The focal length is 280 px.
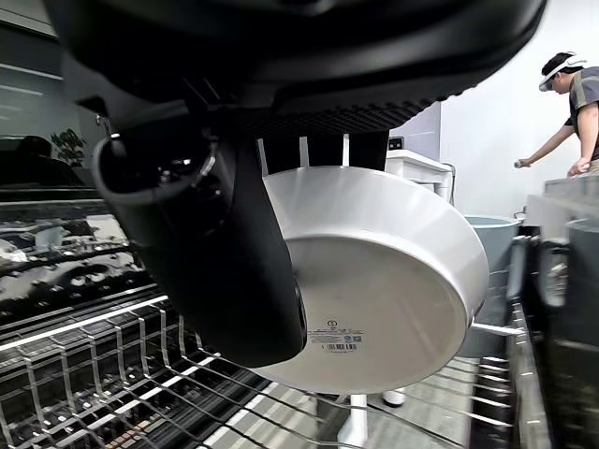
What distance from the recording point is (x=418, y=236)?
10.7 centimetres

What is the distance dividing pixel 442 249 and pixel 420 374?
82 mm

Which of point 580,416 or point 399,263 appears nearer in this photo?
point 399,263

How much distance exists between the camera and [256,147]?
0.075m

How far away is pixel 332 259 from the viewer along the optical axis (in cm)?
10.6

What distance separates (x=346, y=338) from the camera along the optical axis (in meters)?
0.140

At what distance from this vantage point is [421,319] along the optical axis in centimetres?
12.9

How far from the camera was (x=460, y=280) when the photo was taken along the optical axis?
121 millimetres

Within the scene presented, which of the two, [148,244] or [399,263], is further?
[399,263]

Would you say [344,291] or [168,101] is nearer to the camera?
[168,101]

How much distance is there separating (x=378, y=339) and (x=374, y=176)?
81mm

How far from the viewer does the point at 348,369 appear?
0.519 feet

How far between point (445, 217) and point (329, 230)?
0.053 metres

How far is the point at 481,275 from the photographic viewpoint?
13.6 cm

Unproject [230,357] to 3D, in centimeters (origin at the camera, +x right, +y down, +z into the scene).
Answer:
(-2.1, 4.0, 8.9)

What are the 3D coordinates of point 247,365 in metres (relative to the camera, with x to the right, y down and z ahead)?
(-0.017, 0.044, 0.093)

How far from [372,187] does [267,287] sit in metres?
0.065
